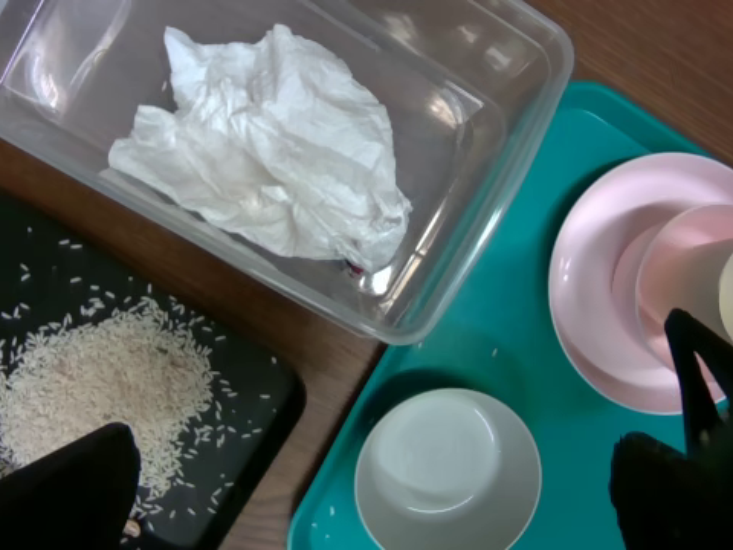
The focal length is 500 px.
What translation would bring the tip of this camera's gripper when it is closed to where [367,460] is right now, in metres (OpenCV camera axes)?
(-0.001, 0.095, 0.249)

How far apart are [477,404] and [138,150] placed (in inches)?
10.93

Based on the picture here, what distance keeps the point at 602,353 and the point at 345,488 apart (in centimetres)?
21.0

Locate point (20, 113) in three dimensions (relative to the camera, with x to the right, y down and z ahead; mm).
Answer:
(-224, -104, 323)

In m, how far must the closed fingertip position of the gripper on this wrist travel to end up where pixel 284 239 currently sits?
0.207

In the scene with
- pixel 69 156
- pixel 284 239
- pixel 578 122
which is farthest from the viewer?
pixel 578 122

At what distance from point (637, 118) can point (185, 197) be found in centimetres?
31.5

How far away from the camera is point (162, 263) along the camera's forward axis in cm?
34.2

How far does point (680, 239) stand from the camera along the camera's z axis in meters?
0.319

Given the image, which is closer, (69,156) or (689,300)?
(689,300)

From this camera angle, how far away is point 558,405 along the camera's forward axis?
36.6 cm

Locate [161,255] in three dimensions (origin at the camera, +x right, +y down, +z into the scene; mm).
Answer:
(-140, -13, 341)

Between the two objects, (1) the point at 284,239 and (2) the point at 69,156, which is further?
(2) the point at 69,156

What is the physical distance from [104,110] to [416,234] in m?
0.225

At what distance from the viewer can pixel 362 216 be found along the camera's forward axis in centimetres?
28.2

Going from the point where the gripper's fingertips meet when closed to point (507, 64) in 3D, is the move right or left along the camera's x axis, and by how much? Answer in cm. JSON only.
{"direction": "right", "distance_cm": 8.3}

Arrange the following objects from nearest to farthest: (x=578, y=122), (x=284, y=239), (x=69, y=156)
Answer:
(x=284, y=239) → (x=69, y=156) → (x=578, y=122)

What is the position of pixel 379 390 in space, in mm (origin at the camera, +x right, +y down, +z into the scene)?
(9, 82, 354)

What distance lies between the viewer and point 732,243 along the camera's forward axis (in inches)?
11.14

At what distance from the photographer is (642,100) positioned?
365 mm

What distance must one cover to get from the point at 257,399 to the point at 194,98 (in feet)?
0.664

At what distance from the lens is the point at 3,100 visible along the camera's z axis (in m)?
0.320

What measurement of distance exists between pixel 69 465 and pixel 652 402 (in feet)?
1.264

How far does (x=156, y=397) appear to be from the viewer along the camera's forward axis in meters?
0.339

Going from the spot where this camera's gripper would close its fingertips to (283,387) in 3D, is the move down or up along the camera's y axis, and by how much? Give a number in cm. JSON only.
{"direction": "down", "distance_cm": 4.4}

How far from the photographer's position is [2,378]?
0.331 m

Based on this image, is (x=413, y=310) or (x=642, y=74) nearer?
(x=413, y=310)
